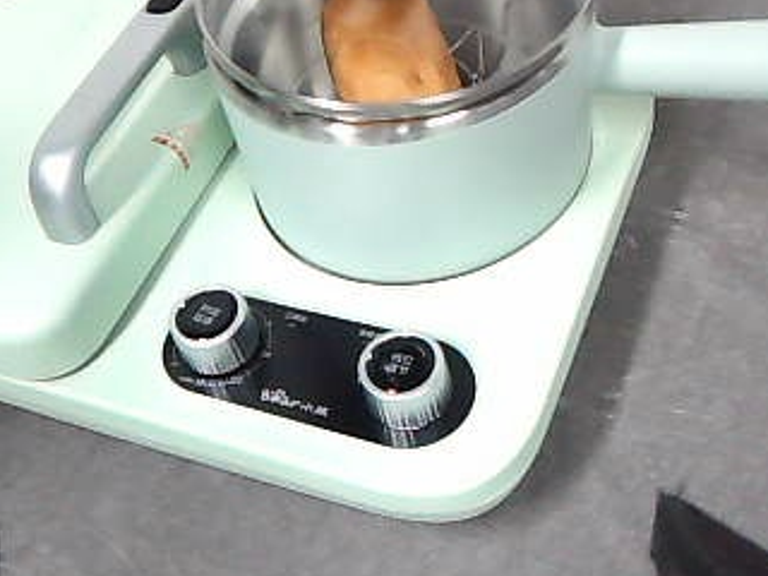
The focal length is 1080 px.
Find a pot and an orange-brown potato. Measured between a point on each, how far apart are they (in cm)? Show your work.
Pot: pixel (414, 190), depth ~ 40.3 cm
Orange-brown potato: pixel (387, 51), depth ~ 41.6 cm
Gap in the image plane ~ 5.5 cm
Depth gap = 41.6 - 40.3 = 1.3 cm
Straight-line distance = sqrt(gap in the image plane**2 + depth gap**2) = sqrt(5.5**2 + 1.3**2) = 5.7 cm
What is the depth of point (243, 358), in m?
0.435
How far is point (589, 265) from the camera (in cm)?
43.7
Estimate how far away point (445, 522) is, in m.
0.405
